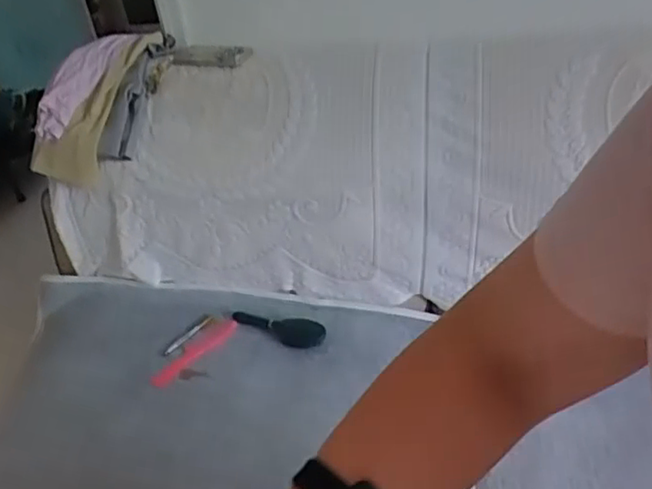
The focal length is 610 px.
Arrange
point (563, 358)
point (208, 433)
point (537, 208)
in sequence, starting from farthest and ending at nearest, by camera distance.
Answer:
1. point (537, 208)
2. point (208, 433)
3. point (563, 358)

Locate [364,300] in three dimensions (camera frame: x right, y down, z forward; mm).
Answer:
(84, 121, 1319)

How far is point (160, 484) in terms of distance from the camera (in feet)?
3.412

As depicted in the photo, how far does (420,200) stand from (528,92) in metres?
0.290

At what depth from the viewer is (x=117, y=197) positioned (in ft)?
4.244

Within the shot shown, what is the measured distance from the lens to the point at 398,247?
125.8 centimetres

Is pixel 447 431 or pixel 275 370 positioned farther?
pixel 275 370

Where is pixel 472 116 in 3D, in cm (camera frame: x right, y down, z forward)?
(28.5, -24.9, 117.9)

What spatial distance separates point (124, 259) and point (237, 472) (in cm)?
57.3

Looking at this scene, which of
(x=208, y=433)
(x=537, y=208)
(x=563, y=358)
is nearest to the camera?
(x=563, y=358)

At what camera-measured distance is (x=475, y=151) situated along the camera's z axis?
1.202 m

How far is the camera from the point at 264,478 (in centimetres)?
105.5

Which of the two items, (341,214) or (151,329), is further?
(151,329)

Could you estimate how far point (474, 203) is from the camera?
3.987ft

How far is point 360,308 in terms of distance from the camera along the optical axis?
4.340 feet

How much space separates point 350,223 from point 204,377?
433mm

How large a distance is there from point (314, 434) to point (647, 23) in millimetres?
1020

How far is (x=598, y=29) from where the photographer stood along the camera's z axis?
1122 millimetres

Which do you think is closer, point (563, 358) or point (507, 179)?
point (563, 358)

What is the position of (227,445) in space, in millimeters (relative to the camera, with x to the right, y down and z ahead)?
(-175, 358, 1081)

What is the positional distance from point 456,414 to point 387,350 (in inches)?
35.69

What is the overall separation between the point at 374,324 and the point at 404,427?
3.049 feet

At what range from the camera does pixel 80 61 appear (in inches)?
50.06
